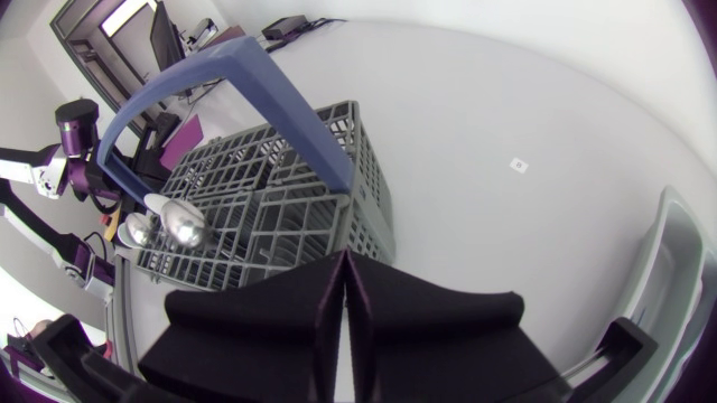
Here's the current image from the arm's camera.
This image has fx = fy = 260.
The camera depth at the spot at pixel [316, 30] is 750 mm.
Along the camera's viewing axis, the spot at pixel [391, 207] is 253 mm out.
The z-distance from the camera to the spot at pixel [542, 150] is 221 mm.
The camera's distance to the spot at pixel [524, 11] comes out to 277 mm.
For the spot at pixel [515, 125] versus the spot at pixel [238, 99], closer to the camera is the spot at pixel [515, 125].
Seen from the camera, the spot at pixel [158, 326] lies at a depth of 276 mm.
The Euclidean distance from the spot at pixel [542, 150] to the spot at pixel [515, 125] measures 48 mm.
